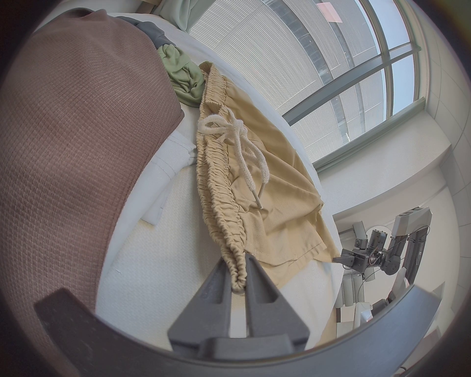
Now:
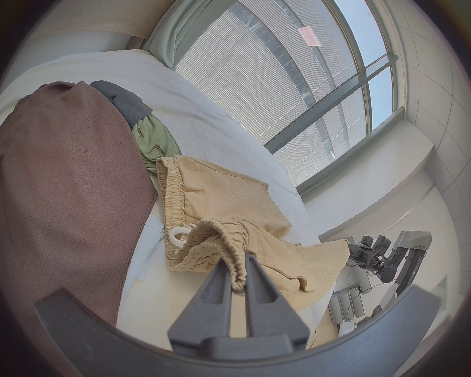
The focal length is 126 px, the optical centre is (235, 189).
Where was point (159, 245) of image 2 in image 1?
[185, 172]
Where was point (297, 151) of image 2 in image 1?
[312, 129]
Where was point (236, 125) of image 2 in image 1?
[252, 93]
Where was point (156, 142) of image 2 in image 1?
[185, 65]
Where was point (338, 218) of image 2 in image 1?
[347, 202]
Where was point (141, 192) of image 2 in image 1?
[165, 101]
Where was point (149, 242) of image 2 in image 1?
[171, 161]
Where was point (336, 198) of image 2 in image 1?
[346, 181]
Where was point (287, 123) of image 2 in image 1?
[303, 98]
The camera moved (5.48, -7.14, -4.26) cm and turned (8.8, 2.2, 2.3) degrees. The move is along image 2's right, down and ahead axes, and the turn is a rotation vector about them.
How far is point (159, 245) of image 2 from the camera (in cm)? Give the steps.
In image 1: (185, 172)
Lens distortion: too large to triangulate
Depth by eye ~ 14.9 cm
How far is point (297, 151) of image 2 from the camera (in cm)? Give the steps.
In image 1: (312, 129)
Lens distortion: too large to triangulate
Depth by eye ~ 147.1 cm
